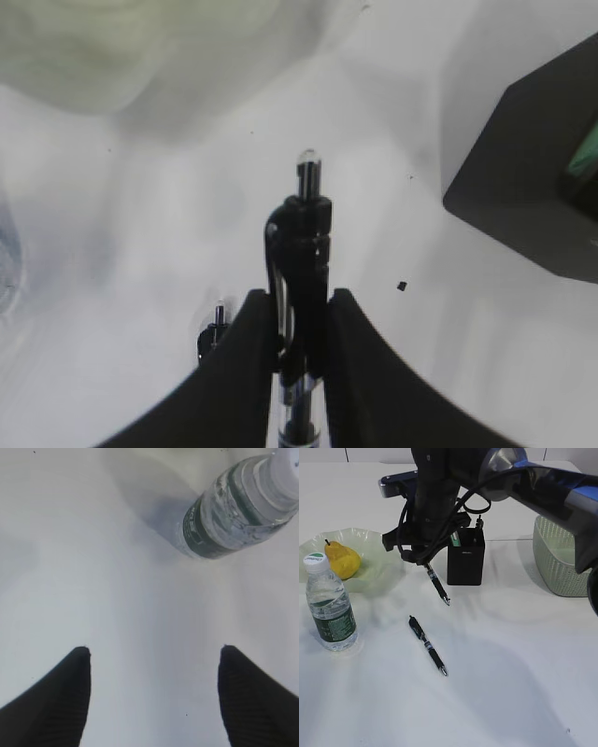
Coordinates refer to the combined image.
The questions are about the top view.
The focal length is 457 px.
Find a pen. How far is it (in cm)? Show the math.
Position in the image: (304, 243)
Opposite edges: (270, 297), (327, 299)
Size in the image = √((327 − 270)² + (299 − 297)²) = 57 px
Real size ≈ 1.3 cm
Distance from the camera = focal length × real size / size in the image = 457 × 1.3 / 57 = 10.4 cm
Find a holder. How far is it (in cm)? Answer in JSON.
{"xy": [532, 178], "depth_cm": 15.2}
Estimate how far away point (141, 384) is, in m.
0.23
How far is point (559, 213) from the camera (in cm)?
14.5
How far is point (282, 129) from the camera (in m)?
0.24
